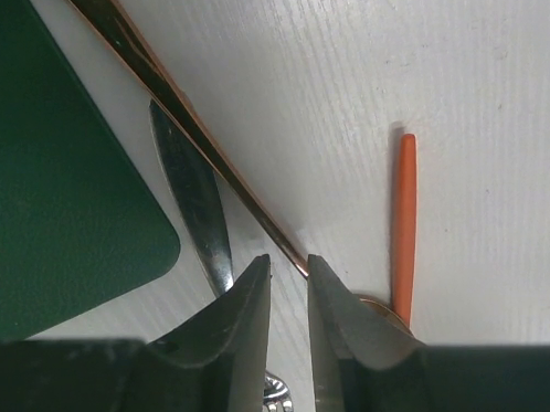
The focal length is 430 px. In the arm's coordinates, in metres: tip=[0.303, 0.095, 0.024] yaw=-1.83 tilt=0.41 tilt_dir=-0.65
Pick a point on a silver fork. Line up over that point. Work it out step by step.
Silver fork: at (197, 192)
Spot straight below the gripper: (283, 248)
Offset right in the picture ≈ -0.028 m
Offset up in the picture ≈ 0.027 m
Picture right, in the arm's axes = (cos(yaw), sin(yaw)) = (cos(-1.83), sin(-1.83)) = (-0.256, -0.967)
Picture up, in the arm's axes = (-sin(yaw), cos(yaw)) = (0.967, -0.256)
Move = offset right × picture right + offset up × picture up = -0.028 × (-0.256, -0.967) + 0.027 × (0.967, -0.256) = (0.033, 0.020) m
Goal = tip + move = (0.303, 0.095) + (0.033, 0.020) = (0.336, 0.115) m
Length of the move = √(0.033² + 0.020²) = 0.039 m
Lined up before moving (within 0.02 m)? 0.039 ≥ 0.02, so no
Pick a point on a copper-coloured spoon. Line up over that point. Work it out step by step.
Copper-coloured spoon: at (158, 76)
Spot straight below the gripper: (283, 248)
Offset right in the picture ≈ -0.035 m
Offset up in the picture ≈ 0.064 m
Picture right, in the arm's axes = (cos(yaw), sin(yaw)) = (cos(-1.83), sin(-1.83)) = (-0.256, -0.967)
Picture up, in the arm's axes = (-sin(yaw), cos(yaw)) = (0.967, -0.256)
Move = offset right × picture right + offset up × picture up = -0.035 × (-0.256, -0.967) + 0.064 × (0.967, -0.256) = (0.071, 0.017) m
Goal = tip + move = (0.303, 0.095) + (0.071, 0.017) = (0.374, 0.112) m
Length of the move = √(0.071² + 0.017²) = 0.073 m
Lined up before moving (within 0.02 m)? 0.073 ≥ 0.02, so no
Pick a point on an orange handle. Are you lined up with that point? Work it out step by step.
Orange handle: at (405, 220)
Spot straight below the gripper: (283, 248)
Offset right in the picture ≈ 0.045 m
Offset up in the picture ≈ 0.010 m
Picture right, in the arm's axes = (cos(yaw), sin(yaw)) = (cos(-1.83), sin(-1.83)) = (-0.256, -0.967)
Picture up, in the arm's axes = (-sin(yaw), cos(yaw)) = (0.967, -0.256)
Move = offset right × picture right + offset up × picture up = 0.045 × (-0.256, -0.967) + 0.010 × (0.967, -0.256) = (-0.002, -0.046) m
Goal = tip + move = (0.303, 0.095) + (-0.002, -0.046) = (0.301, 0.049) m
Length of the move = √((-0.002)² + (-0.046)²) = 0.046 m
Lined up (within 0.02 m)? 0.046 ≥ 0.02, so no
